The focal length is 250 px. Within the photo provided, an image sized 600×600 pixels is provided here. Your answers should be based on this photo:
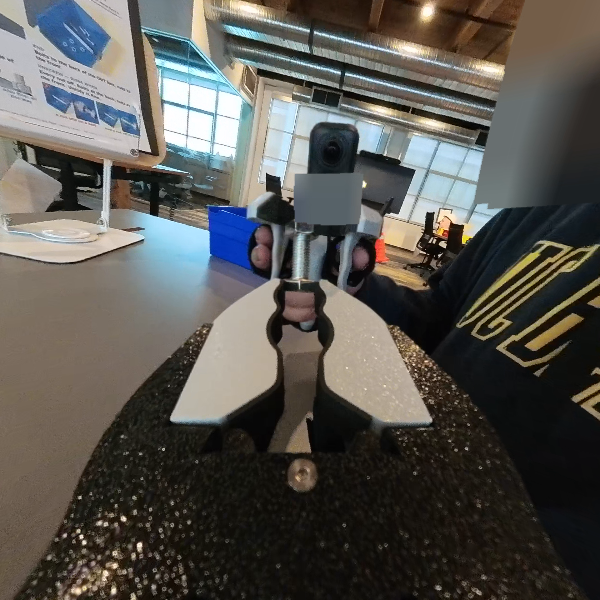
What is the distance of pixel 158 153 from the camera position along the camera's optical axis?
0.500 meters

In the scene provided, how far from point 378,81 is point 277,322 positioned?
5650 mm

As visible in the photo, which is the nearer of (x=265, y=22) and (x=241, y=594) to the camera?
(x=241, y=594)

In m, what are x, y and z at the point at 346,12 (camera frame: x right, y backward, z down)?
(0.685, -3.692, -4.215)

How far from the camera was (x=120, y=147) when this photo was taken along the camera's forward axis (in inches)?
17.21

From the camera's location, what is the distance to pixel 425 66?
3.593 metres

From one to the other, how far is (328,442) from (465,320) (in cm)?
20.0

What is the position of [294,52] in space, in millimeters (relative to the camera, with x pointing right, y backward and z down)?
(-87, -4269, -4194)

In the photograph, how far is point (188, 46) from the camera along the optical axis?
396.1cm

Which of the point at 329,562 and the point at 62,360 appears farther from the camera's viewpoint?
the point at 62,360

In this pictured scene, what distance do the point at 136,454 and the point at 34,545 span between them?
136 millimetres

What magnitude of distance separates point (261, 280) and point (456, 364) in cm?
35.9

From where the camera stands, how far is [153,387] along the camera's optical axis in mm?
71

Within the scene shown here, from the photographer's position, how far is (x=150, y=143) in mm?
487

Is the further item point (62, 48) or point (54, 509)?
point (62, 48)

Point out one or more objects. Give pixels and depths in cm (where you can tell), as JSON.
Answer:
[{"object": "hex nut", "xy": [304, 228]}, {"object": "grey table", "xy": [97, 324], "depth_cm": 26.8}, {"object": "stand", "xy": [65, 65], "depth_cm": 37.6}, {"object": "silver bolt", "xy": [302, 253], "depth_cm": 13.4}]

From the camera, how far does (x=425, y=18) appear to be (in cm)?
339.4

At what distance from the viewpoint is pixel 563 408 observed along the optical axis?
14.1 centimetres
